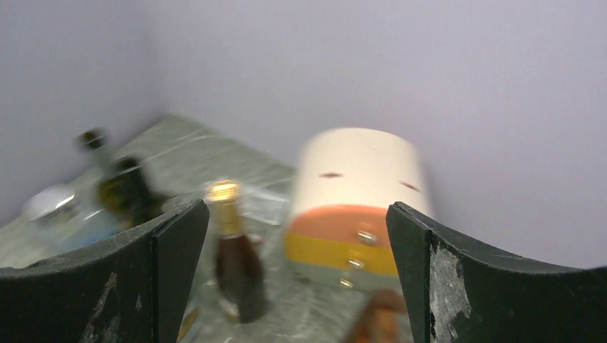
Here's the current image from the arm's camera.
L/R of the bottle at (x=239, y=269) w.r.t. gripper - Left
